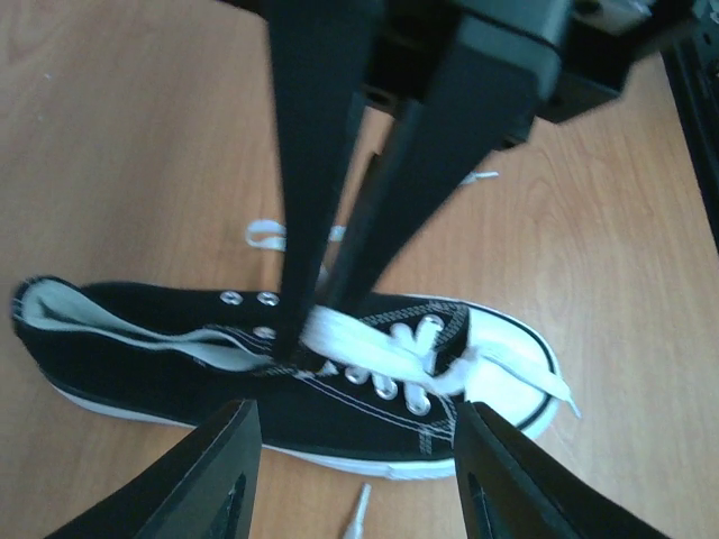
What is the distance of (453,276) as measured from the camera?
0.276m

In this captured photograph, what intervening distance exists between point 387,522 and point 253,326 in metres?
0.117

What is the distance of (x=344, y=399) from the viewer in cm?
20.6

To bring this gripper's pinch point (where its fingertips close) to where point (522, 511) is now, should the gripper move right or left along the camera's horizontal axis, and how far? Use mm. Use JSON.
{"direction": "right", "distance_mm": 24}

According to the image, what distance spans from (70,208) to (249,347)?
16.3 cm

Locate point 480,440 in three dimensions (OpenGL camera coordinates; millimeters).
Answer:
(23, -31, -81)

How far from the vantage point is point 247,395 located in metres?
0.197

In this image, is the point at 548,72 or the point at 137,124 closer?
the point at 548,72

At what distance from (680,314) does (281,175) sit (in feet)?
1.031

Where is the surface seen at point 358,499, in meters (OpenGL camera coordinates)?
(0.002, -0.113, -0.217)

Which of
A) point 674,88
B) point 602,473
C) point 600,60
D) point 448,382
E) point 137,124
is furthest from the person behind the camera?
point 674,88

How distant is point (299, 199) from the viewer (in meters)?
0.083

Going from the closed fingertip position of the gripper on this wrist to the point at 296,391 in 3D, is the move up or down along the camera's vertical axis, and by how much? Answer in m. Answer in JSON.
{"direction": "down", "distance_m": 0.021}

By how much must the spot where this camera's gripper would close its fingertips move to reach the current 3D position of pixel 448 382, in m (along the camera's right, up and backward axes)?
(0.043, -0.017, -0.110)

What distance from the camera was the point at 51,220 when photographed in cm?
25.2

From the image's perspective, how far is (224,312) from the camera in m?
0.203

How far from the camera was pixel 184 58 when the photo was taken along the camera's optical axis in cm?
31.7

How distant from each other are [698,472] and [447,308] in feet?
0.579

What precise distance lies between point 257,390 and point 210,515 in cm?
12.4

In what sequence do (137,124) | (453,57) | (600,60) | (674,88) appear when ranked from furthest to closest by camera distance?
1. (674,88)
2. (137,124)
3. (600,60)
4. (453,57)

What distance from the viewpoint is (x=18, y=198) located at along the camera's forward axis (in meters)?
0.255

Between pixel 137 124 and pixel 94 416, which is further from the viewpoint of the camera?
pixel 137 124

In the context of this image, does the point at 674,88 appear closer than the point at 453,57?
No

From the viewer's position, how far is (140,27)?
32.4 cm

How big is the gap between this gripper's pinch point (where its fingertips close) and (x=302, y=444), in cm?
11.5

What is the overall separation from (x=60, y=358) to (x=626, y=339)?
1.025ft

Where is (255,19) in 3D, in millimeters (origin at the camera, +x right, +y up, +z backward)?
(-79, 200, -344)
